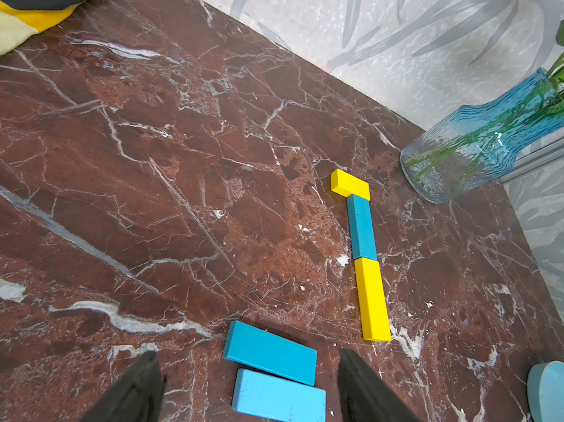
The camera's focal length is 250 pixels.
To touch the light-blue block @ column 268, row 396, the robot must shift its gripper 1.8 cm to the right, 13.3 cm down and 6.5 cm forward.
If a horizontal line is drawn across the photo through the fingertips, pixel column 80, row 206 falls above it.
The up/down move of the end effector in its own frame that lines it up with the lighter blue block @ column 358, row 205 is 5.3 cm down.
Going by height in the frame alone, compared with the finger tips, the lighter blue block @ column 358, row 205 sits higher.
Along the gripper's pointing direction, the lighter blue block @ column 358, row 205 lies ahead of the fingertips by 26.7 cm.
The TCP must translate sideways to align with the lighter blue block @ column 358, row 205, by 15.8 cm to the right.
